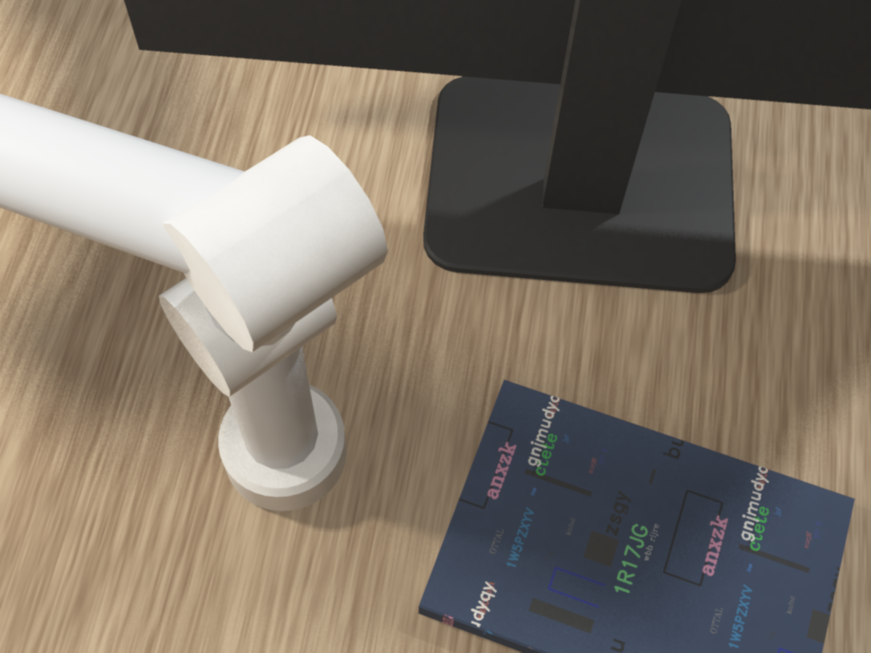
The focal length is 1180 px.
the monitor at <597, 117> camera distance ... 742 mm
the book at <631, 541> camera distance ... 719 mm
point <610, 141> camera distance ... 764 mm
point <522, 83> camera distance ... 889 mm
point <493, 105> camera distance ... 880 mm
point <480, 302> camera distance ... 814 mm
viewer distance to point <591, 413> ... 757 mm
